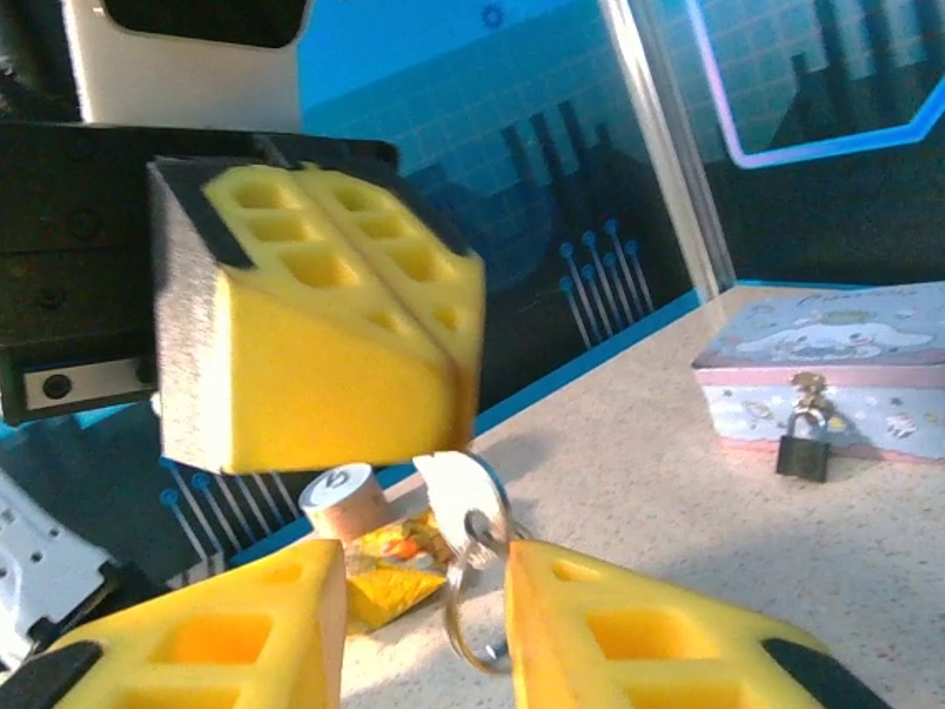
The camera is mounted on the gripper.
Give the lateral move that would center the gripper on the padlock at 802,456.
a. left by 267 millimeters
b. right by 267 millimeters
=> b
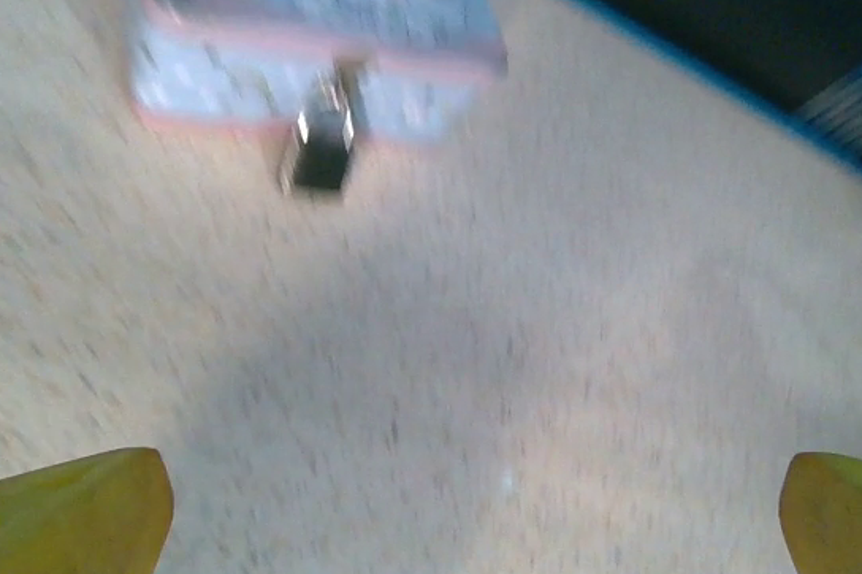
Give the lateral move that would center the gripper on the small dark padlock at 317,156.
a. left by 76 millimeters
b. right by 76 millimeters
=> a
